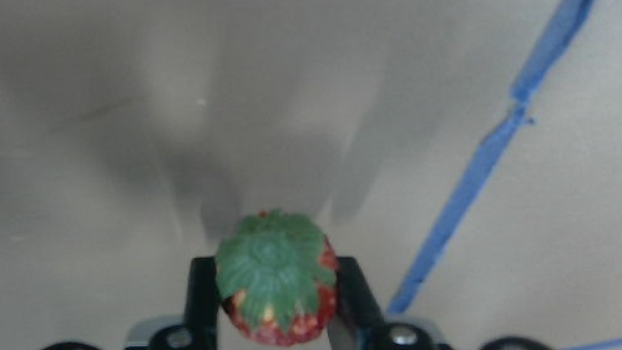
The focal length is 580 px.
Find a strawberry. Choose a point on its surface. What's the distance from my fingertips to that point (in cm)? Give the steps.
Where the fingertips would meet: pixel (274, 291), depth ≈ 15.9 cm
Strawberry: pixel (277, 267), depth ≈ 13.7 cm
Ahead = object depth - fingertip depth = 13.7 - 15.9 = -2.2 cm
Right of the fingertips ≈ -0.1 cm
Down from the fingertips ≈ -1.1 cm
Distance = √(ahead² + right² + down²) = √((-2.2)² + (-0.1)² + (-1.1)²) = 2.5 cm
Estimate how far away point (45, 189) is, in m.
0.131
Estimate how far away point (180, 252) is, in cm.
15.9
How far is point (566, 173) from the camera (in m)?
0.180
